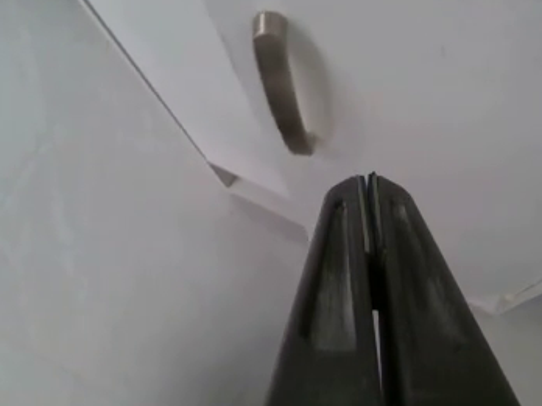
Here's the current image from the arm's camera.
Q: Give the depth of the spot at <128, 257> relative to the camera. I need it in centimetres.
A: Roughly 109.0 centimetres.
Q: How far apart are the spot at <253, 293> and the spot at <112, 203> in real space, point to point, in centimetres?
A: Roughly 37.9 centimetres.
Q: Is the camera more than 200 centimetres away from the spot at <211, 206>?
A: No.
